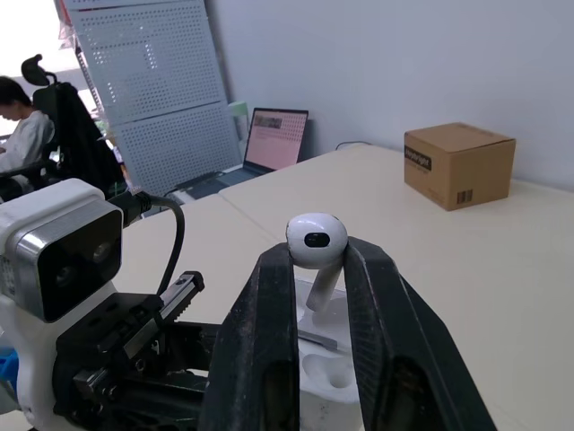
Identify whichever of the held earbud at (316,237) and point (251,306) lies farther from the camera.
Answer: It would be the held earbud at (316,237).
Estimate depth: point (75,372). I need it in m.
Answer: About 0.133m from the camera.
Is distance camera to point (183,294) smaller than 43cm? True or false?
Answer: true
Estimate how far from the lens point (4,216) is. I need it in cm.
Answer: I'd say 11.7cm.
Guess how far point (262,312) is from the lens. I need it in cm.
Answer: The depth is 6.6cm.
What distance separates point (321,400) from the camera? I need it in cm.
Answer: 10.4cm, roughly.
